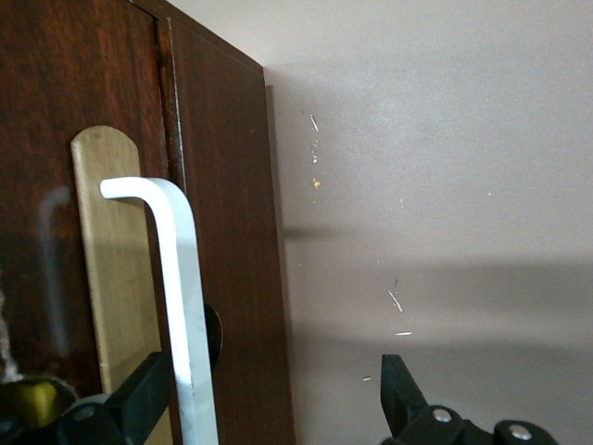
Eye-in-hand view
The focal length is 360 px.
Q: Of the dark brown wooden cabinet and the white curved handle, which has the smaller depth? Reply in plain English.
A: In this photo, of the dark brown wooden cabinet and the white curved handle, the one closer to the camera is the white curved handle.
